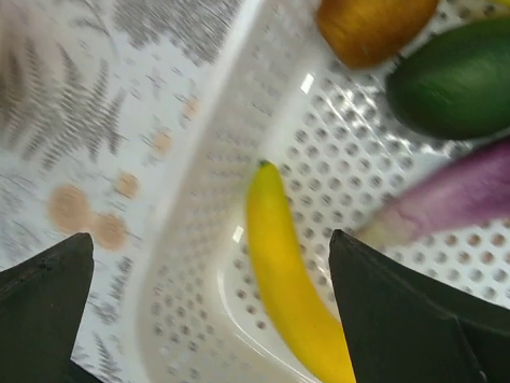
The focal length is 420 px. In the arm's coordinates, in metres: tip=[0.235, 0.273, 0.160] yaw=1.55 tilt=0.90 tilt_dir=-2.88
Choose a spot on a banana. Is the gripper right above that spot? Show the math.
Banana: at (311, 331)
Going straight down, the gripper lands at: (272, 217)
Offset right in the picture ≈ 0.023 m
Offset up in the picture ≈ -0.065 m
Picture right, in the arm's axes = (cos(yaw), sin(yaw)) = (cos(1.55), sin(1.55)) = (0.021, 1.000)
Picture up, in the arm's axes = (-sin(yaw), cos(yaw)) = (-1.000, 0.021)
Move = offset right * picture right + offset up * picture up = 0.023 * (0.021, 1.000) + (-0.065) * (-1.000, 0.021) = (0.065, 0.022) m
Goal = tip + move = (0.235, 0.273) + (0.065, 0.022) = (0.300, 0.295) m
Length of the move = sqrt(0.065^2 + 0.022^2) = 0.069 m
Lined up (within 0.02 m)? 0.069 >= 0.02, so no
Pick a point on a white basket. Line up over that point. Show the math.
White basket: at (217, 377)
Going straight down, the gripper lands at: (272, 217)
Offset right in the picture ≈ -0.033 m
Offset up in the picture ≈ -0.099 m
Picture right, in the arm's axes = (cos(yaw), sin(yaw)) = (cos(1.55), sin(1.55)) = (0.021, 1.000)
Picture up, in the arm's axes = (-sin(yaw), cos(yaw)) = (-1.000, 0.021)
Move = offset right * picture right + offset up * picture up = -0.033 * (0.021, 1.000) + (-0.099) * (-1.000, 0.021) = (0.098, -0.035) m
Goal = tip + move = (0.235, 0.273) + (0.098, -0.035) = (0.333, 0.238) m
Length of the move = sqrt(0.098^2 + (-0.035)^2) = 0.104 m
Lined up to begin with (within 0.02 m)? 0.104 >= 0.02, so no
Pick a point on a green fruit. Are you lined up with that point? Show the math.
Green fruit: at (483, 75)
Going straight down, the gripper lands at: (272, 217)
Offset right in the picture ≈ 0.103 m
Offset up in the picture ≈ 0.069 m
Picture right, in the arm's axes = (cos(yaw), sin(yaw)) = (cos(1.55), sin(1.55)) = (0.021, 1.000)
Picture up, in the arm's axes = (-sin(yaw), cos(yaw)) = (-1.000, 0.021)
Move = offset right * picture right + offset up * picture up = 0.103 * (0.021, 1.000) + 0.069 * (-1.000, 0.021) = (-0.067, 0.104) m
Goal = tip + move = (0.235, 0.273) + (-0.067, 0.104) = (0.168, 0.377) m
Length of the move = sqrt((-0.067)^2 + 0.104^2) = 0.124 m
Lined up (within 0.02 m)? 0.124 >= 0.02, so no
